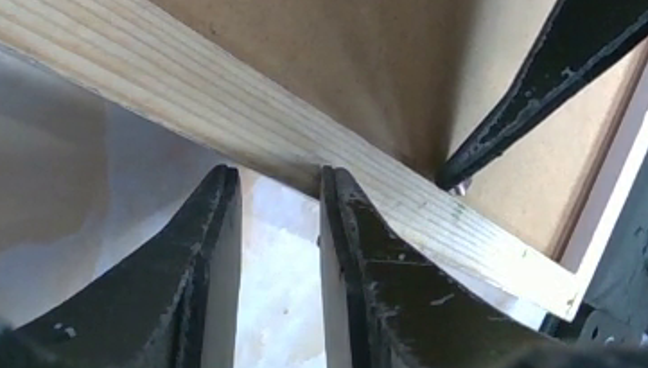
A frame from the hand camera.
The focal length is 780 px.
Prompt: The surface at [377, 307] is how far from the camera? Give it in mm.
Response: 88 millimeters

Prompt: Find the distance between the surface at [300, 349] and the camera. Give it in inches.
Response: 7.9 inches

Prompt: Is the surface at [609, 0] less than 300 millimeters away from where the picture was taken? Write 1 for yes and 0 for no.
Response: 1

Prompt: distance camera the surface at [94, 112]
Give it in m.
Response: 0.130 meters

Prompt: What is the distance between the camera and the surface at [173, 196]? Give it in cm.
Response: 15.1 centimeters

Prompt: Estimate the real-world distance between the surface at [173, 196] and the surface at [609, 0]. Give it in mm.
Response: 88 millimeters

